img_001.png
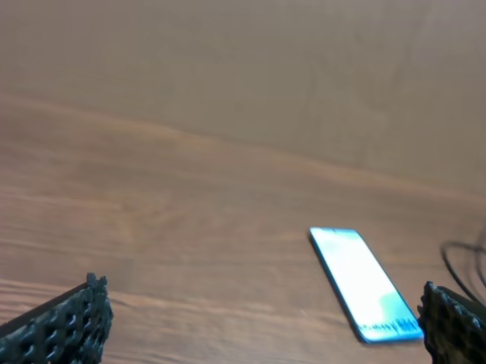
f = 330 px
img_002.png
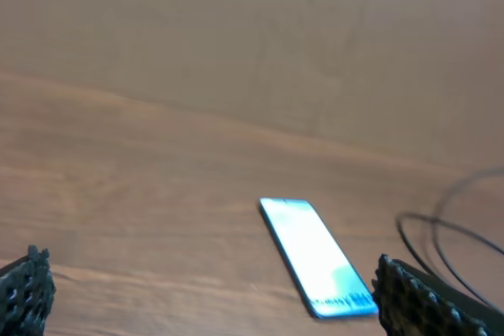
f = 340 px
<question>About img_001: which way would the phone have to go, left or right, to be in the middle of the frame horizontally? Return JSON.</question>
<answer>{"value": "left"}</answer>
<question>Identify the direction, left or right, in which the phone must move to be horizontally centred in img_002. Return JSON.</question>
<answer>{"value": "left"}</answer>
